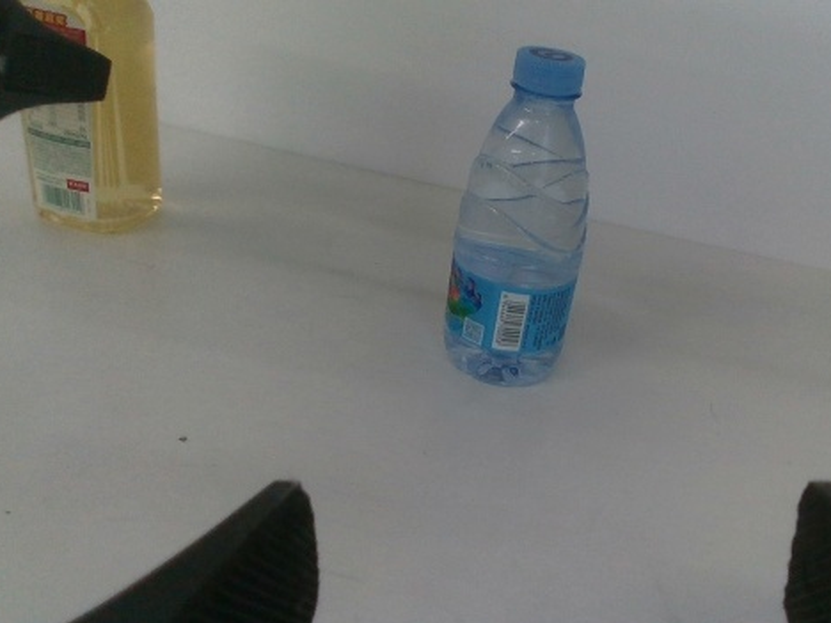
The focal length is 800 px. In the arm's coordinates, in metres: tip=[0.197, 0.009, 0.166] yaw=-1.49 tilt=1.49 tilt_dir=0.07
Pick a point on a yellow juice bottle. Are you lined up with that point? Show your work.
Yellow juice bottle: pixel (93, 141)
Where the gripper would land, going straight down: below the image
Offset right in the image ~ -0.240 m
Offset up in the image ~ 0.354 m
Image right, in the arm's axes = (cos(yaw), sin(yaw)) = (cos(-1.49), sin(-1.49)) = (0.081, -0.997)
Image up, in the arm's axes = (-sin(yaw), cos(yaw)) = (0.997, 0.081)
Move = offset right * image right + offset up * image up = -0.240 * (0.081, -0.997) + 0.354 * (0.997, 0.081) = (0.333, 0.268) m
New position = tip + move = (0.197, 0.009) + (0.333, 0.268) = (0.530, 0.277) m
Distance to move = sqrt(0.333**2 + 0.268**2) = 0.427 m
Lined up (within 0.02 m)? 0.427 >= 0.02, so no
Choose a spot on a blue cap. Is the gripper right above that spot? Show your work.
Blue cap: pixel (546, 68)
Where the gripper would land, going straight down: below the image
Offset right in the image ~ 0.001 m
Offset up in the image ~ 0.271 m
Image right, in the arm's axes = (cos(yaw), sin(yaw)) = (cos(-1.49), sin(-1.49)) = (0.081, -0.997)
Image up, in the arm's axes = (-sin(yaw), cos(yaw)) = (0.997, 0.081)
Move = offset right * image right + offset up * image up = 0.001 * (0.081, -0.997) + 0.271 * (0.997, 0.081) = (0.270, 0.021) m
New position = tip + move = (0.197, 0.009) + (0.270, 0.021) = (0.467, 0.030) m
Distance to move = sqrt(0.270**2 + 0.021**2) = 0.271 m
Lined up (within 0.02 m)? 0.271 >= 0.02, so no
